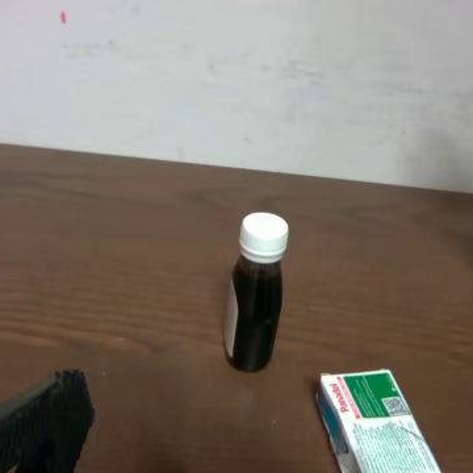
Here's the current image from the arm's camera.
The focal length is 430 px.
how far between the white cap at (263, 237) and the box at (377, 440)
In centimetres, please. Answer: 13.4 cm
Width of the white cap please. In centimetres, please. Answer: 2.8 cm
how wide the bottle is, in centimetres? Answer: 3.5 cm
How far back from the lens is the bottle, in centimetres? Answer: 27.7 cm
